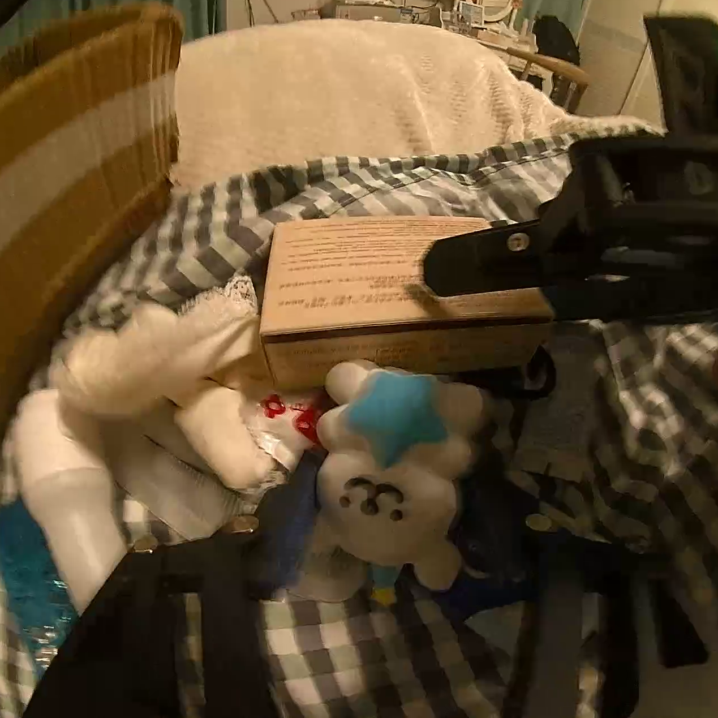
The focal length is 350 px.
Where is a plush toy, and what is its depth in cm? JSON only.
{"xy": [392, 456], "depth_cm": 9.5}
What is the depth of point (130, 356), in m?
0.09
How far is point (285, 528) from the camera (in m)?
0.08
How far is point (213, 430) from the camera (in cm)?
10.1
